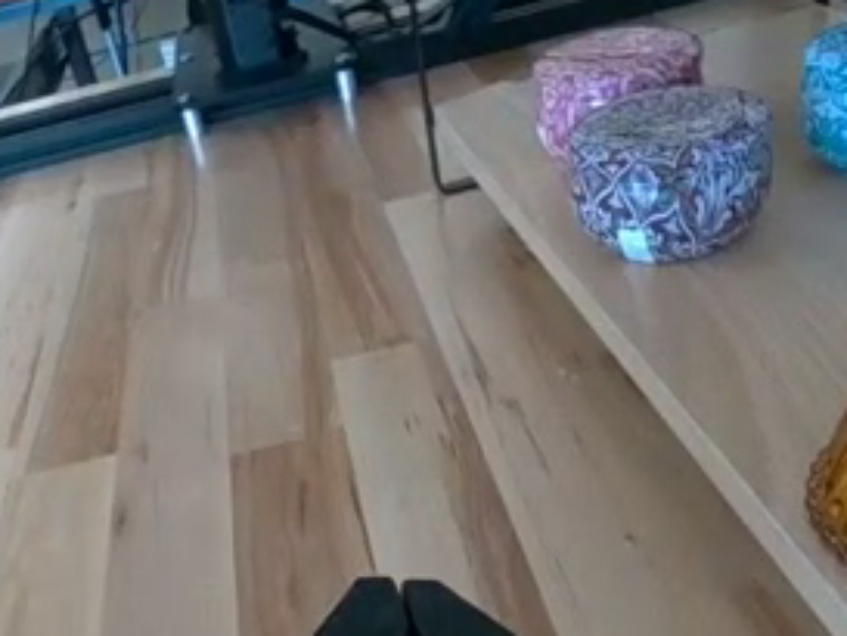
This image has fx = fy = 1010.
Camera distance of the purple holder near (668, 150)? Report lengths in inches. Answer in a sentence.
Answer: Relative to the camera, the purple holder near (668, 150) sits at a depth of 12.1 inches.
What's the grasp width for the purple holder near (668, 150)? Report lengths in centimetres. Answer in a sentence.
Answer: Width-wise, the purple holder near (668, 150) comes in at 6.0 centimetres.
